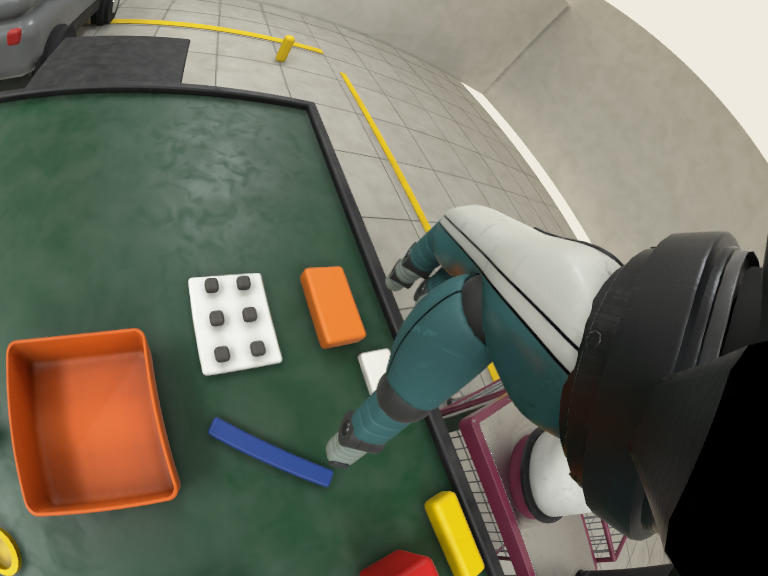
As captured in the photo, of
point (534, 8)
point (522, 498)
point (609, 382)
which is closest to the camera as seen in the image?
point (609, 382)

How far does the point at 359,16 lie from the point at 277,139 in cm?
518.5

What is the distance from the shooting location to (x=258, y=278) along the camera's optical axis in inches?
12.78

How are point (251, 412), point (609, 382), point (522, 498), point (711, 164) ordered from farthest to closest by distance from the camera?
1. point (711, 164)
2. point (522, 498)
3. point (251, 412)
4. point (609, 382)

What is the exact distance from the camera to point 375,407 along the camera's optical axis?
0.116 m

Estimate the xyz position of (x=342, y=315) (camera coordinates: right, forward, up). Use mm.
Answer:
(-44, 343, -29)

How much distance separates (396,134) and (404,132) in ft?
0.517

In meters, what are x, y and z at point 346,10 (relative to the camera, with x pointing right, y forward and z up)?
(-0.566, 3.626, 4.187)

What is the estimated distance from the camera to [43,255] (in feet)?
0.645

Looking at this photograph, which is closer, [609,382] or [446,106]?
[609,382]

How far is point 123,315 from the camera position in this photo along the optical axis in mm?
233

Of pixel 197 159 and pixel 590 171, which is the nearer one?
pixel 197 159

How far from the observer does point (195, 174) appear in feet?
1.137

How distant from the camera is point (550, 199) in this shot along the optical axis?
4511 millimetres

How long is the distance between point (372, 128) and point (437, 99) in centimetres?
216.3

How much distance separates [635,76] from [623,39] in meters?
0.839

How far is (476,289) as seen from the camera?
88 millimetres

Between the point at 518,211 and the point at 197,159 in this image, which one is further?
the point at 518,211

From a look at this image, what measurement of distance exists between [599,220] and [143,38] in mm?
6098

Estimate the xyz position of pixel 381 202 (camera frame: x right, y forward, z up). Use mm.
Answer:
(-16, 2040, 549)

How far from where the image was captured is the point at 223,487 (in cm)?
21.5

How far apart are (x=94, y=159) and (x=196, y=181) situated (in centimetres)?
15.1

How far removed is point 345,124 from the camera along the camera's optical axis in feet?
7.600
